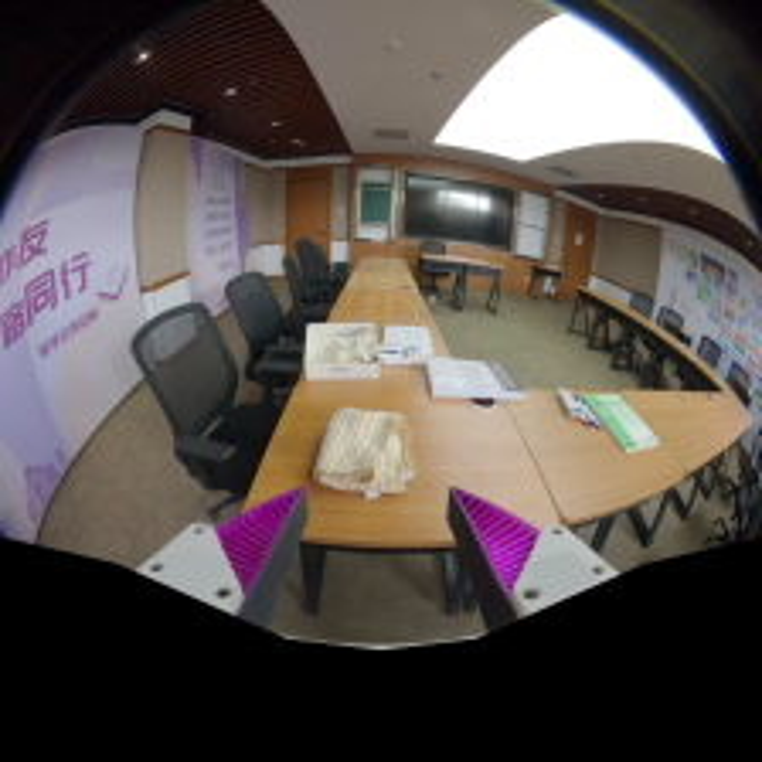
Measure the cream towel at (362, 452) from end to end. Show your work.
Real span ≈ 17.9 cm
Opposite edges: (320, 448), (414, 457)
Apparent span = √((414 - 320)² + (457 - 448)²) = 94 px
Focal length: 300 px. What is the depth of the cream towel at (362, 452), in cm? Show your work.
Distance from the camera = focal length × real span / apparent span = 300 × 17.9 / 94 = 57.1 cm
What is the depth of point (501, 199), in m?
4.830
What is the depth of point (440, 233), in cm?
524.6
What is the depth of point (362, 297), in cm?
168.0
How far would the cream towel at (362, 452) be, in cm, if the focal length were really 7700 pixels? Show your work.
Distance from the camera = focal length × real span / apparent span = 7700 × 17.9 / 94 = 1466.3 cm
